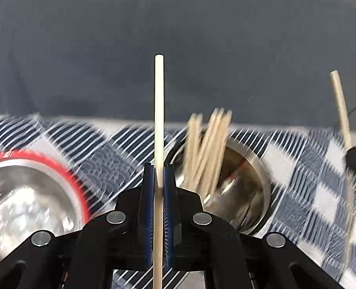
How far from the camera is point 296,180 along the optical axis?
43.9 centimetres

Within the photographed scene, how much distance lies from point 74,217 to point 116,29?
221 mm

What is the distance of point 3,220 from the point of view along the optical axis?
241 millimetres

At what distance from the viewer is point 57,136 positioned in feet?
1.14

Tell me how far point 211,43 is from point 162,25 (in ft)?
0.23

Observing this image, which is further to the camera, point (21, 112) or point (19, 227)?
point (21, 112)

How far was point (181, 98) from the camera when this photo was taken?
1.192 ft

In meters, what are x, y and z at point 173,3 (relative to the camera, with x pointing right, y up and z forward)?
(-0.002, 0.149, 0.224)

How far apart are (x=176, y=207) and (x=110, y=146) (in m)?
0.30

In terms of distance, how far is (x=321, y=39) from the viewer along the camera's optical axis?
0.29 metres

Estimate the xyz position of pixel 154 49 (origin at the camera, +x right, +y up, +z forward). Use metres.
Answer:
(-0.028, 0.116, 0.275)

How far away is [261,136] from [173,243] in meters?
0.44

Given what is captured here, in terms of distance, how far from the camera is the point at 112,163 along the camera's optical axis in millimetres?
356

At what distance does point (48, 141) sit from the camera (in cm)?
33.7

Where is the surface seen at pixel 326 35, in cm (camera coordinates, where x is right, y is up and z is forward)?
(22.7, 15.2, 28.1)

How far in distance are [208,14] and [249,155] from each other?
16.2cm

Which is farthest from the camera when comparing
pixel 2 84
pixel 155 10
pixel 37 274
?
pixel 2 84

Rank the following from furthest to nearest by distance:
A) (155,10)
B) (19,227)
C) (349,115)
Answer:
1. (349,115)
2. (19,227)
3. (155,10)

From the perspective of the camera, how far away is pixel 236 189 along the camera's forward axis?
0.25m

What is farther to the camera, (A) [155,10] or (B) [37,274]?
(A) [155,10]

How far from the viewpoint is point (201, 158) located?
0.22 meters

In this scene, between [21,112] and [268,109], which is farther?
[268,109]

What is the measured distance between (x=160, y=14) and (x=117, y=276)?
1.056ft
